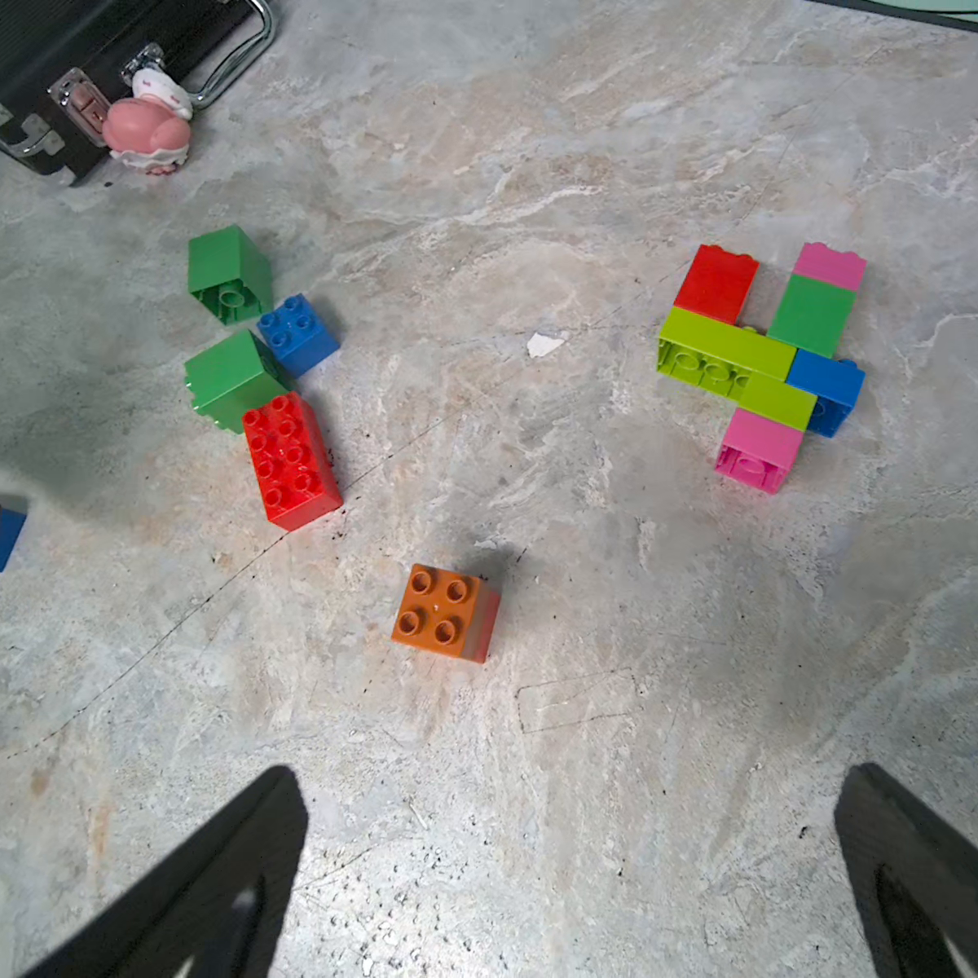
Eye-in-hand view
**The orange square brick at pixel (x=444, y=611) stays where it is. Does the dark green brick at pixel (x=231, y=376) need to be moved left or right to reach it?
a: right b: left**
a: right

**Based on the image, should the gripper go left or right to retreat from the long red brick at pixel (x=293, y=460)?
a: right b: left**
a: right

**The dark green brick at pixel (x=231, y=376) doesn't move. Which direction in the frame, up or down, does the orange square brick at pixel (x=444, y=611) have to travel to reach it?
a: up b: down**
a: up

